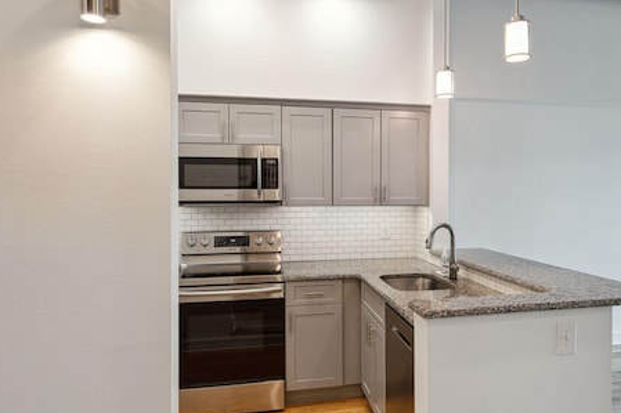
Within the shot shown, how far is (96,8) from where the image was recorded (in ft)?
4.95

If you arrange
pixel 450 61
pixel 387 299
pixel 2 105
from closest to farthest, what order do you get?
pixel 2 105 → pixel 387 299 → pixel 450 61

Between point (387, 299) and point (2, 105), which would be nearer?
point (2, 105)

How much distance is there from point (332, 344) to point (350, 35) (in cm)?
246

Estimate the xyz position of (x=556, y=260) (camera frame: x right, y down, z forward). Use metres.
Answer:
(2.38, 0.52, 3.94)

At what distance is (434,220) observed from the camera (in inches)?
135

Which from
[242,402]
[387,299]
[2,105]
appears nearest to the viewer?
[2,105]

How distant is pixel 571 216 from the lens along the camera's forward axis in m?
3.96

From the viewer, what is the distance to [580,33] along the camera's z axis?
12.6ft

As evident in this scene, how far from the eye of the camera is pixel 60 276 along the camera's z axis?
1.65 m

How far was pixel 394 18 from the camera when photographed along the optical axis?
356 cm

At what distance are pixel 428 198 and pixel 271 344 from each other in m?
1.70

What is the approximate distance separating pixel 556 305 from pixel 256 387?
2.11 metres

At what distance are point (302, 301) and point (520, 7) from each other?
10.7 ft

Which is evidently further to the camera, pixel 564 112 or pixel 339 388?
pixel 564 112

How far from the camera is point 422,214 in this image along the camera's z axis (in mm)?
3687

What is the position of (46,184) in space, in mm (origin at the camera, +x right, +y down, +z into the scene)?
(-924, -79, 1647)

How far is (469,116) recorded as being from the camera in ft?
12.5

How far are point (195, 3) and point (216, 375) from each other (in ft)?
8.93

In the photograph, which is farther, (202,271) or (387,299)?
(202,271)

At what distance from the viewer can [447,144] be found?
345 cm

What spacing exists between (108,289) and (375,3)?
3.02m

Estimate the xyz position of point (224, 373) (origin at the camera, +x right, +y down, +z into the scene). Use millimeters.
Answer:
(-574, 1152, 3068)
